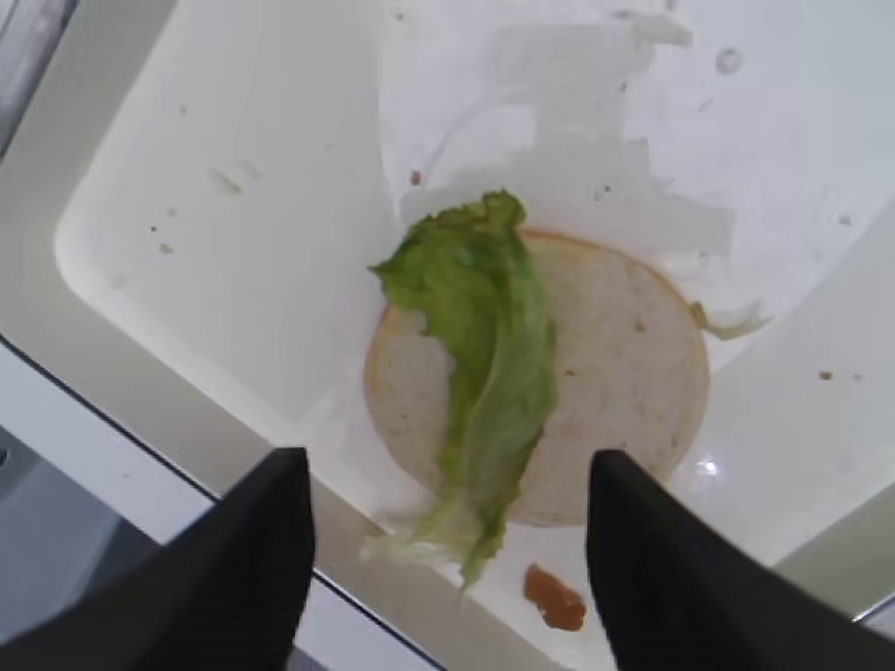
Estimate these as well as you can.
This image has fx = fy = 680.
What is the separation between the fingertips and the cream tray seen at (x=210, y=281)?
roughly 4.7in
